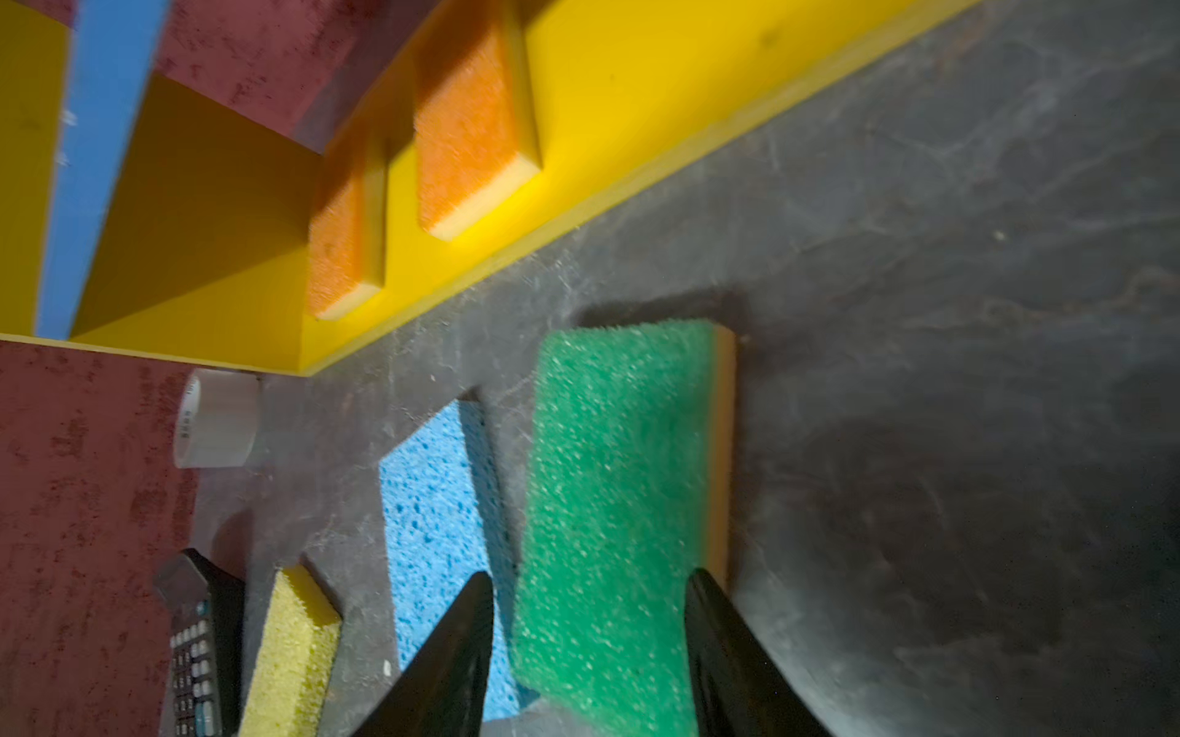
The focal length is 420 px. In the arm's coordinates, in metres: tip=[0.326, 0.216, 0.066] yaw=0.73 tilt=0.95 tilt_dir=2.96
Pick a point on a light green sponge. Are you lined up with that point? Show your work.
Light green sponge: pixel (613, 510)
Where the gripper would land if lowered straight down: (648, 567)
Offset right in the picture ≈ -0.011 m
Offset up in the picture ≈ 0.014 m
Picture right, in the arm's axes = (cos(yaw), sin(yaw)) = (cos(0.73), sin(0.73)) = (0.745, 0.667)
Picture up, in the arm's axes = (-sin(yaw), cos(yaw)) = (-0.667, 0.745)
Move = offset right · picture right + offset up · picture up = -0.011 · (0.745, 0.667) + 0.014 · (-0.667, 0.745) = (-0.018, 0.003) m
New position = tip + move = (0.326, 0.216) + (-0.018, 0.003) = (0.308, 0.219) m
Length of the move = √((-0.018)² + 0.003²) = 0.018 m
Lined up (within 0.02 m)? 0.018 < 0.02, so yes
